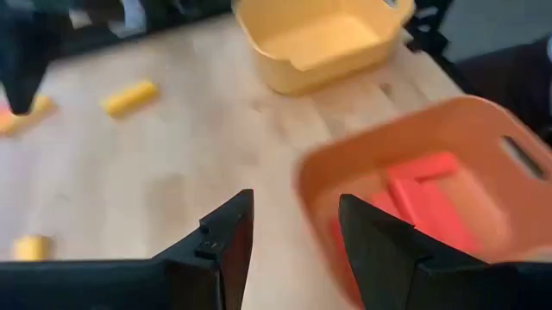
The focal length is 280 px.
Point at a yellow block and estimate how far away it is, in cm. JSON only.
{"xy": [122, 103], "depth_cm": 37.9}
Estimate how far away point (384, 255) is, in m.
0.072
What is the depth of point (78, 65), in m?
0.443
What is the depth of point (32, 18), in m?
0.202
